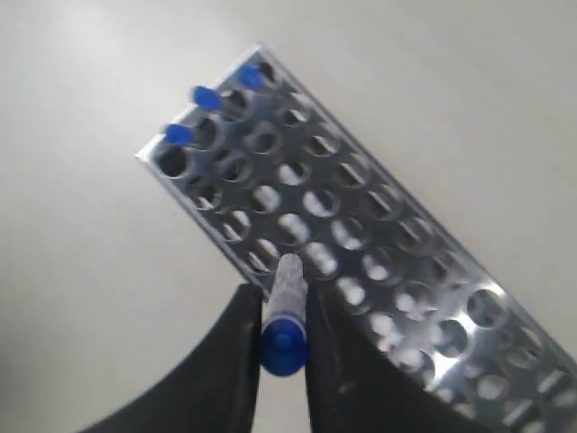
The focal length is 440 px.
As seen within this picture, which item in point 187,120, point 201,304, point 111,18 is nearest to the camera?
point 187,120

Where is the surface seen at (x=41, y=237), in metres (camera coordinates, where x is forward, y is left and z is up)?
(0.367, 0.201, -0.032)

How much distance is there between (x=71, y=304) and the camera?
359mm

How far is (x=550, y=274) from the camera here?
33.3 centimetres

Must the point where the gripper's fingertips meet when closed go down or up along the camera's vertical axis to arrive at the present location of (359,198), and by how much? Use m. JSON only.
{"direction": "up", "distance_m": 0.032}

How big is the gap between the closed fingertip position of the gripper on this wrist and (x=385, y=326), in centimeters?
15.4

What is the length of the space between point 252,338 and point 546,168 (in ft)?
1.084

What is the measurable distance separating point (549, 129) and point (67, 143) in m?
0.388

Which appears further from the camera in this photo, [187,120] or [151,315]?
[151,315]

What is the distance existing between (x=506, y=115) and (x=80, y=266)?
1.179 feet

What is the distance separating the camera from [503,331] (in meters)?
0.248

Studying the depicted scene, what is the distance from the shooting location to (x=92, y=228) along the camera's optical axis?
365 mm

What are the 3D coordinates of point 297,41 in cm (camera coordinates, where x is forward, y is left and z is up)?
(37.1, -0.8, 13.0)

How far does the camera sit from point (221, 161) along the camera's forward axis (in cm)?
27.7

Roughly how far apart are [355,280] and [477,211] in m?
0.140

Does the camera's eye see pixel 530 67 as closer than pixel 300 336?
No

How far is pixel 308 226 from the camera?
0.879 feet

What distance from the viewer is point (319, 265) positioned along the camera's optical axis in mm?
266

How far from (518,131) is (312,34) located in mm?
181

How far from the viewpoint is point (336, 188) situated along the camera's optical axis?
269mm

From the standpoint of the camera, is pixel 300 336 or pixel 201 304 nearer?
pixel 300 336

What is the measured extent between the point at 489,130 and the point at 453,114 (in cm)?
3.1

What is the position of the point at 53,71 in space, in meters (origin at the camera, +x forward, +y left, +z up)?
(0.383, 0.200, 0.108)

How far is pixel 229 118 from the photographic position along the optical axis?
10.95 inches

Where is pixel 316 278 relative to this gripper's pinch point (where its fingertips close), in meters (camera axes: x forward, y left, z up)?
(0.145, -0.018, -0.016)

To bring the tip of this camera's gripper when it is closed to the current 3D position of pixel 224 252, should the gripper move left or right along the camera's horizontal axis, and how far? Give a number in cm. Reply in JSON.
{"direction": "left", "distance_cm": 3.8}

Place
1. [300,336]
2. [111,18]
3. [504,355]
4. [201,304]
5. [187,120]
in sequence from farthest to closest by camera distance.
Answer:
[111,18] > [201,304] > [187,120] > [504,355] > [300,336]
